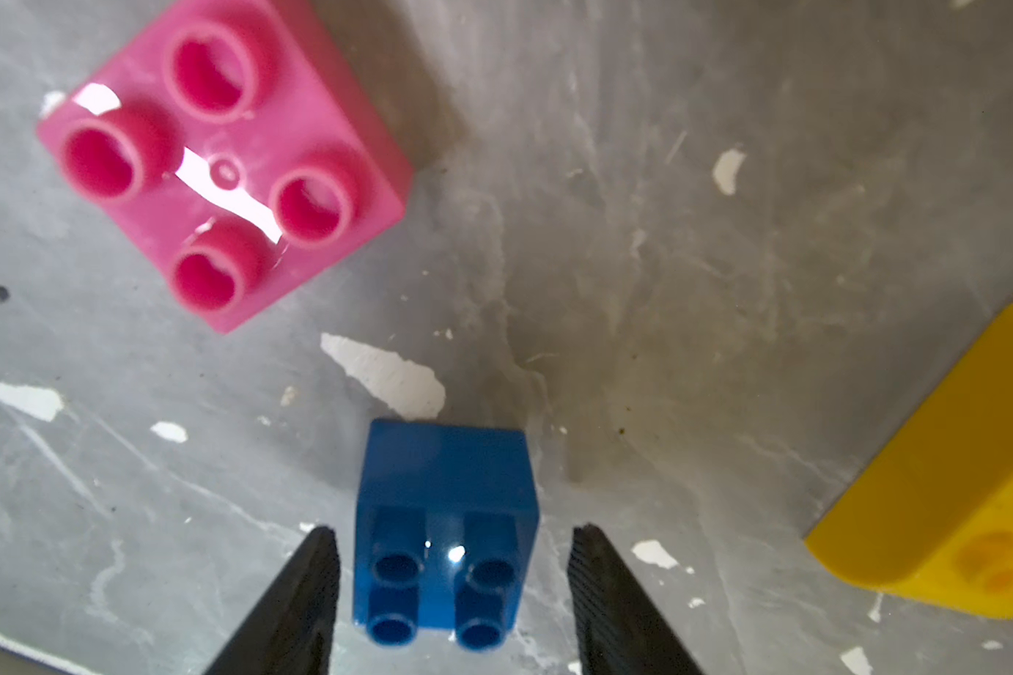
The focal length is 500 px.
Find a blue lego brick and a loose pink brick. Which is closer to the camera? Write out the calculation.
Blue lego brick: at (446, 538), depth ≈ 8.9 cm
Loose pink brick: at (224, 142), depth ≈ 6.0 cm
Compare the depths: 6.0 < 8.9
Closer: loose pink brick
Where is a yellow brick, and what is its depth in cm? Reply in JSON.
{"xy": [983, 486], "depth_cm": 9.1}
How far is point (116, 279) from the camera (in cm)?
8.8
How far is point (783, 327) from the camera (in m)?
0.095
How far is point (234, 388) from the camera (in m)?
0.098
